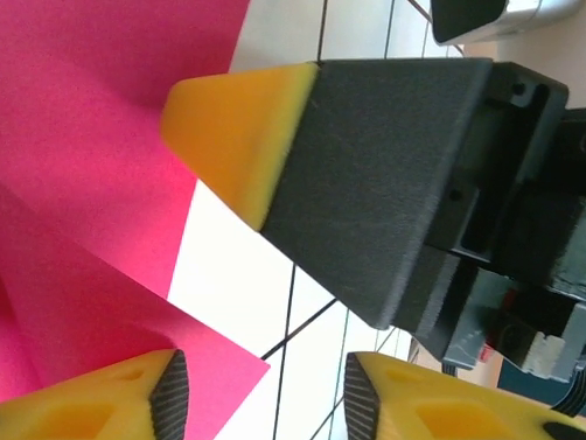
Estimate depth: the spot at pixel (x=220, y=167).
99 millimeters
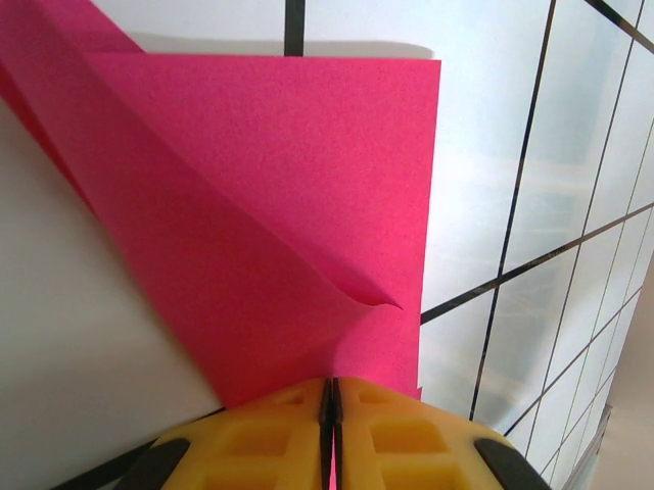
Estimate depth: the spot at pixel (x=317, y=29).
67 millimeters
